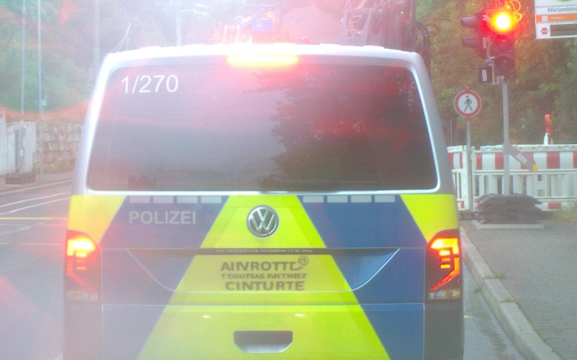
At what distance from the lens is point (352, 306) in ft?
23.0

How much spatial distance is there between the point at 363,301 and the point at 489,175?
1740 centimetres

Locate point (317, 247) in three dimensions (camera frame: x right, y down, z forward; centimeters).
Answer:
(12, 29, 699)

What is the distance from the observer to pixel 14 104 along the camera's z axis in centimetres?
4646

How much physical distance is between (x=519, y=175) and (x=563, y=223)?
4.59 feet

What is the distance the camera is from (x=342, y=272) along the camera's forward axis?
277 inches

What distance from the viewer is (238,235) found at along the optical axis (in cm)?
702

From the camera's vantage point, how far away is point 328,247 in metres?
6.99

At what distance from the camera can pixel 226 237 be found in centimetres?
699

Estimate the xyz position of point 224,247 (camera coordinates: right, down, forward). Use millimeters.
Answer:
(-273, 286, 7001)

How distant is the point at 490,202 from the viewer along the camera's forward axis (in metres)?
22.6

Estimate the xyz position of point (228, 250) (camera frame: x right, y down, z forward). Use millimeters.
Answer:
(-260, 301, 6997)

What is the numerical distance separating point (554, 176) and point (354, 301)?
57.5 ft

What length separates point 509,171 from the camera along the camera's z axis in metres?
24.3

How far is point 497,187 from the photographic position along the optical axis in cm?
2637
